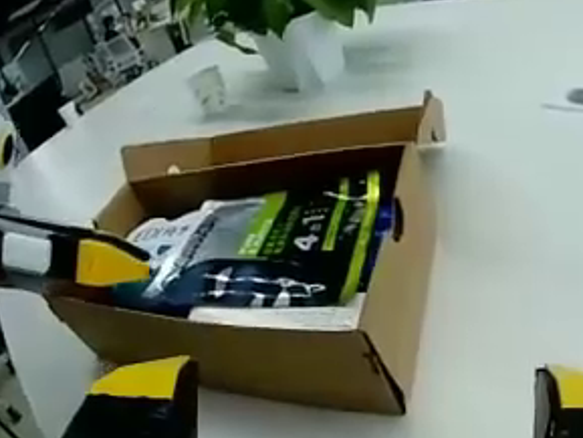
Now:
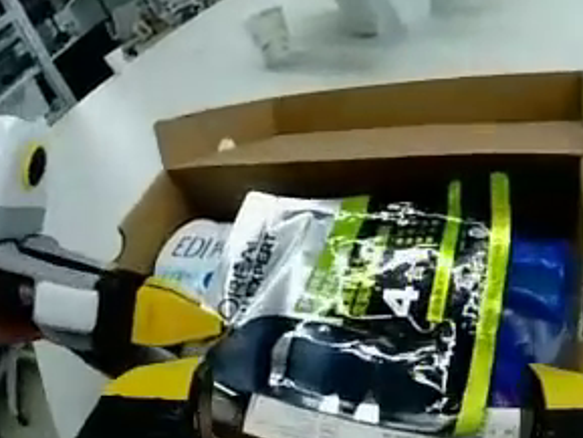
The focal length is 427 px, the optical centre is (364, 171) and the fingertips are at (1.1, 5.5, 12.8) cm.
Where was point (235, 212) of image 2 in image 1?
[181, 213]
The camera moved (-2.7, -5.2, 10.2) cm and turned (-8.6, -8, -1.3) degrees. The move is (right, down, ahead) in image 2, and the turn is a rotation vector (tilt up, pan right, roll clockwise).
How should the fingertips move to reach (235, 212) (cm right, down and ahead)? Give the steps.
In image 1: (181, 213)
Lens distortion: large, but it has little effect on this depth
With the camera's turn undone = (181, 213) rotated by (8.6, 8, 1.3) degrees = (248, 145)
Disparity in y = 145 - 212 = -67 px
Pixels from centre = 145 - 171 = -26 px
Depth = (focal length × move down - pixels from centre × move ahead) / disparity = (427 × (-5.2) - (-26) × 10.2) / (-67) = (-2220.4 - (-265.2)) / (-67) = -1955.2 / (-67) = 29.2 cm
Right of the camera ≈ -9.2 cm
Down from the camera ≈ 2.9 cm
From the fingertips = (right, down, depth) - fingertips = (-9.2, 2.9, 29.2) - (1.1, 5.5, 12.8) = (-10.3, -2.6, 16.4) cm
Between the fingers? no
